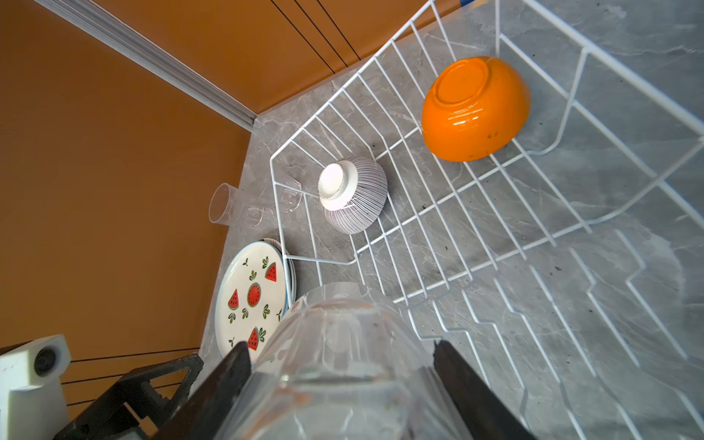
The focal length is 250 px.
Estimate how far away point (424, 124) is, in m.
0.299
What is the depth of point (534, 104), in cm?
28.6
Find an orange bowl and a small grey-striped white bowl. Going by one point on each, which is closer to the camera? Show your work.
Orange bowl: pixel (477, 99), depth ≈ 24.8 cm
Small grey-striped white bowl: pixel (353, 187), depth ≈ 32.5 cm
Depths: 24.8 < 32.5
Closer to the camera: orange bowl
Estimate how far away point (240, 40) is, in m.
0.532
